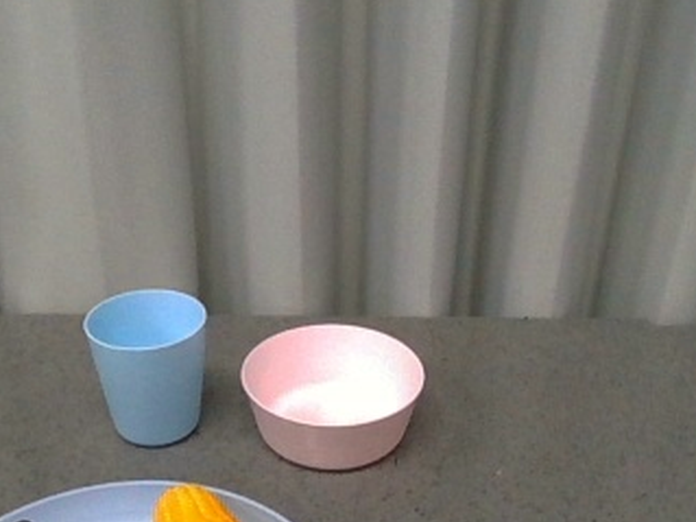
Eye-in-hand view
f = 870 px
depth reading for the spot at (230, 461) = 22 inches
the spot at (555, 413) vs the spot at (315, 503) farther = the spot at (555, 413)
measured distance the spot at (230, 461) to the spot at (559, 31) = 15 inches
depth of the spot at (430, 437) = 23 inches
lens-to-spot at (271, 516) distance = 18 inches
